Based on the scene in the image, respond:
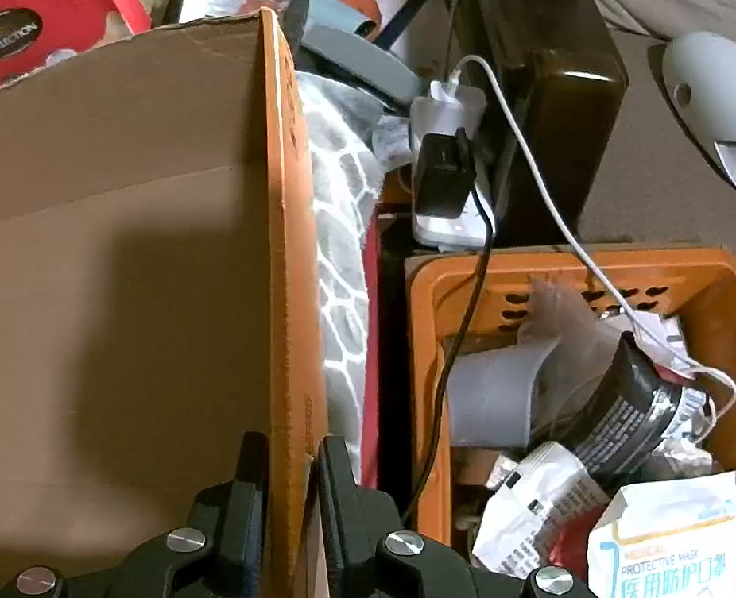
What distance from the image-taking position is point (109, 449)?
0.192 m

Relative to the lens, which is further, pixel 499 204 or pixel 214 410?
pixel 499 204

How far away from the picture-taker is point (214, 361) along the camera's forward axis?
20.7 centimetres

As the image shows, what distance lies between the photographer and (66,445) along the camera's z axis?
193mm

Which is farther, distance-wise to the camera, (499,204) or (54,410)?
(499,204)

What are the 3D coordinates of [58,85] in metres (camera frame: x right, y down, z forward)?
(-0.144, -0.107, 0.185)

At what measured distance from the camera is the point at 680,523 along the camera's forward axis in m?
0.213

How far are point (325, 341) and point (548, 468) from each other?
0.468 feet

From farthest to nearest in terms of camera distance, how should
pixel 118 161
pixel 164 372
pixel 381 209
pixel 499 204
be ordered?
pixel 381 209, pixel 499 204, pixel 118 161, pixel 164 372

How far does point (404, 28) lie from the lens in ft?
1.776

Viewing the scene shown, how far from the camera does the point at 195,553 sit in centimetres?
7.0

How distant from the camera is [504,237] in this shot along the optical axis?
0.437 meters

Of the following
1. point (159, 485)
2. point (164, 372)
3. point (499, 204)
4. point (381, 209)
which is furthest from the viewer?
point (381, 209)

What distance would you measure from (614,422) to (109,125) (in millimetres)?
302

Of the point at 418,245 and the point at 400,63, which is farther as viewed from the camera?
the point at 400,63

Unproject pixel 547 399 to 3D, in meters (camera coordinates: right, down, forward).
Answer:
(0.112, 0.060, 0.284)

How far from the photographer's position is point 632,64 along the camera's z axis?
520 mm

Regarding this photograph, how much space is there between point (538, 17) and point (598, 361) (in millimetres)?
265

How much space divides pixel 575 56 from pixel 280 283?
0.301 metres

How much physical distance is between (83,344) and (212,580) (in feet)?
0.616

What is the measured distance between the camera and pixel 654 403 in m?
0.218

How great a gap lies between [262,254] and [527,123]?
0.232 meters

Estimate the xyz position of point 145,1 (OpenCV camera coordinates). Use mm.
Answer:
(-313, -457, 584)
